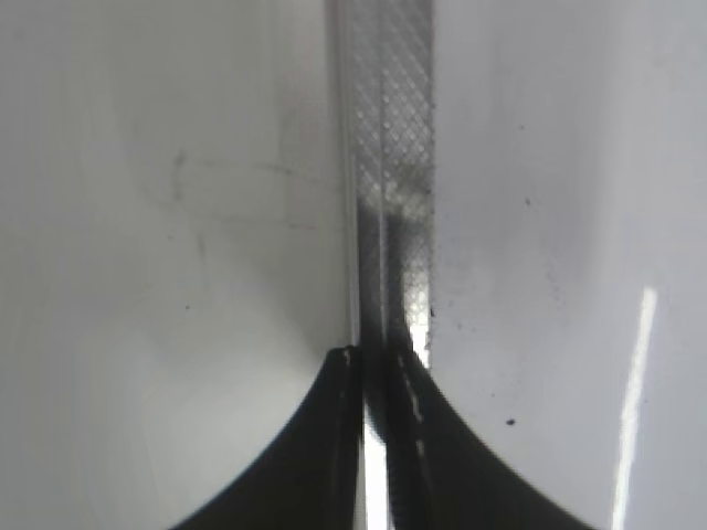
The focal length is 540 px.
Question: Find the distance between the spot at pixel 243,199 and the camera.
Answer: 11 cm.

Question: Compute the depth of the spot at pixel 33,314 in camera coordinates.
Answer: Roughly 11 cm from the viewpoint.

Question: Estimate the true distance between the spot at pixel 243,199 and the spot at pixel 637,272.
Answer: roughly 9 cm

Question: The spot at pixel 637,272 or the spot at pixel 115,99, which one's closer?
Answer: The spot at pixel 115,99 is the nearer one.

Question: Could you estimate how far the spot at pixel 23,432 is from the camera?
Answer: About 12 cm from the camera.

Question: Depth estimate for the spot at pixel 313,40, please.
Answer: About 10 cm.

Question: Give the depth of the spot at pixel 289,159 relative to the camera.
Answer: Roughly 11 cm.

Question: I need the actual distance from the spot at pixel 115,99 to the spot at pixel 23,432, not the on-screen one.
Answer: About 7 cm.

